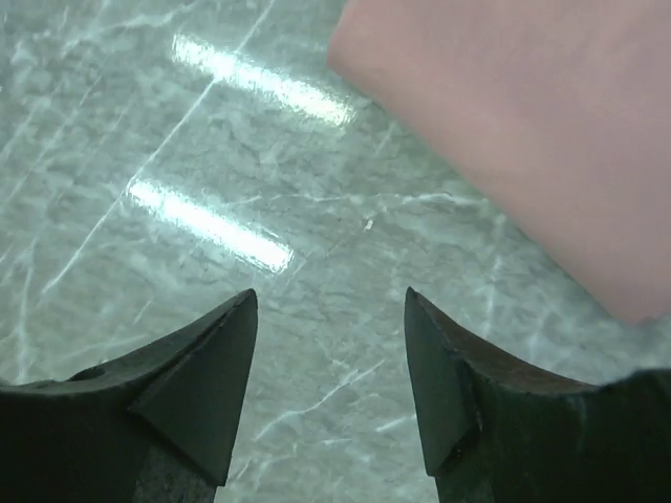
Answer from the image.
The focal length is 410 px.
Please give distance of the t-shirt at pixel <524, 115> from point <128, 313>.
0.331 meters.
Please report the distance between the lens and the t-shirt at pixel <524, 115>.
0.232 meters.
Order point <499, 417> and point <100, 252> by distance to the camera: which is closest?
Point <499, 417>.
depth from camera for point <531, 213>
0.249 meters.
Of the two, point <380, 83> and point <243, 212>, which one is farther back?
Point <243, 212>.
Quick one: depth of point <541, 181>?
0.239 meters.
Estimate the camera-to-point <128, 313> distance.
0.344 meters.
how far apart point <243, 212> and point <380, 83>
0.136 meters.
